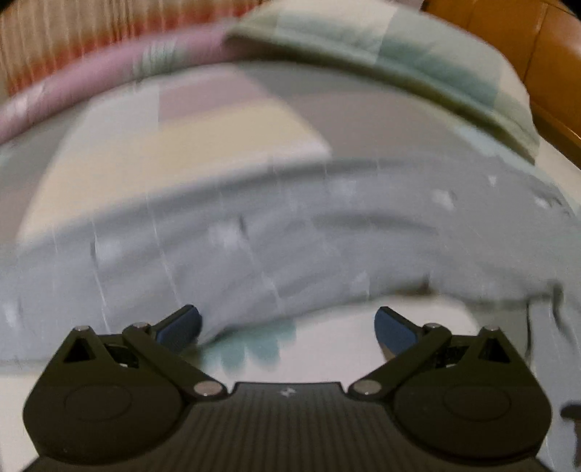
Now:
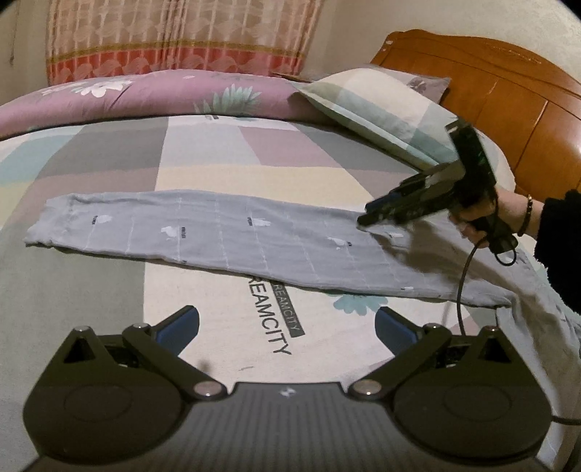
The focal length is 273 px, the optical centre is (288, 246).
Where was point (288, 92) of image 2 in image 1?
[221, 34]
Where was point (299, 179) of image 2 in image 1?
[202, 132]
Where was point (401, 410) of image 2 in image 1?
on the gripper
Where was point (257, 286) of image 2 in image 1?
hidden
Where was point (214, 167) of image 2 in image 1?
[101, 151]
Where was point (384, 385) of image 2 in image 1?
on the gripper
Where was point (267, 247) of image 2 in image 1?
[109, 261]
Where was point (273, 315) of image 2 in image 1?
hidden
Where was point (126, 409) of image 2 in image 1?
on the gripper
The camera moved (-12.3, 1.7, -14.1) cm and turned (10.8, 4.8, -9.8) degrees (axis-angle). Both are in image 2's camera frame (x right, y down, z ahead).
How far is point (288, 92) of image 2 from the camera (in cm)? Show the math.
Match in image 1: (221, 34)
Lens distortion: too large to triangulate
Estimated depth ~ 69.7 cm
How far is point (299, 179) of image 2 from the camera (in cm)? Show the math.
Match in image 1: (202, 132)
Lens distortion: too large to triangulate
Estimated depth ~ 43.9 cm
